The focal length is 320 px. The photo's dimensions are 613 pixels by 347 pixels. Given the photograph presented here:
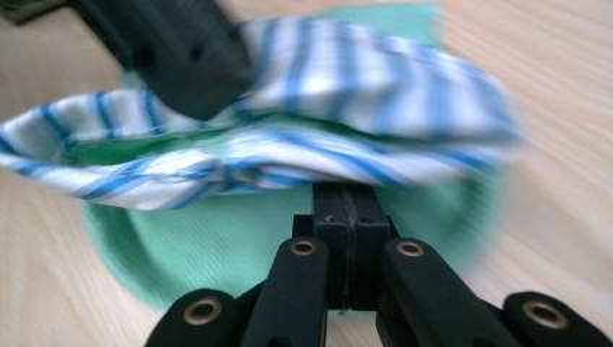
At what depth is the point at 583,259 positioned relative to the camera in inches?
4.29

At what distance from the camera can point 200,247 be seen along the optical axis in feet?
0.418

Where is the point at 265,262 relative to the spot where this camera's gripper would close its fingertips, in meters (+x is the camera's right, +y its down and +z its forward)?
(-0.024, 0.028, 0.008)

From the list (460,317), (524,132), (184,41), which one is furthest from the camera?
(524,132)

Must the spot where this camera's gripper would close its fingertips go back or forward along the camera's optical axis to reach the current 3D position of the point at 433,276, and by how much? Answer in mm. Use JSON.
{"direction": "back", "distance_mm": 55}

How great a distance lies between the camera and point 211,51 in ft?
0.248

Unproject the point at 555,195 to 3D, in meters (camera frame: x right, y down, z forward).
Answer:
(0.097, 0.009, 0.121)

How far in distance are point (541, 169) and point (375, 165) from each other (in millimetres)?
98

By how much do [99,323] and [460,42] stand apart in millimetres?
210

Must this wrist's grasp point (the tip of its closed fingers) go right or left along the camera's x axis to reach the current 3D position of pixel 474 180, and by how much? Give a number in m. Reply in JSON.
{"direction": "right", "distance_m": 0.060}

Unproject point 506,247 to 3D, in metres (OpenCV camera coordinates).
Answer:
(0.073, 0.027, 0.114)

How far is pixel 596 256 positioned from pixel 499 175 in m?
0.040

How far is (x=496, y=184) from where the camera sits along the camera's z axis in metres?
0.126

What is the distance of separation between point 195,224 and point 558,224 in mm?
141

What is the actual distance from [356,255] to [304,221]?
0.064 ft

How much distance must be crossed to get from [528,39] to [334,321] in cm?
16.9

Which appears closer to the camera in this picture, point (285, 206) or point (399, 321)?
point (399, 321)

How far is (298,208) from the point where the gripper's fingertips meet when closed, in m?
0.014

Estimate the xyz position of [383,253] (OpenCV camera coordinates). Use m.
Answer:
(0.017, 0.017, 0.067)

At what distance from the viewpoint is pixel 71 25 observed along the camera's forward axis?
22.3cm

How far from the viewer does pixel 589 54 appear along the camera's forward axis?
15.2cm

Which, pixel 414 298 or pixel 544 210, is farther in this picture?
pixel 544 210

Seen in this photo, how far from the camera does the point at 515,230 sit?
0.382ft

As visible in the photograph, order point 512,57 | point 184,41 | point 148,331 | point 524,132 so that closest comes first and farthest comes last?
1. point 184,41
2. point 148,331
3. point 524,132
4. point 512,57

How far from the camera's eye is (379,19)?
0.182m

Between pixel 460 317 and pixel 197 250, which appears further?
pixel 197 250

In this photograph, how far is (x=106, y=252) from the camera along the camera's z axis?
0.425 ft
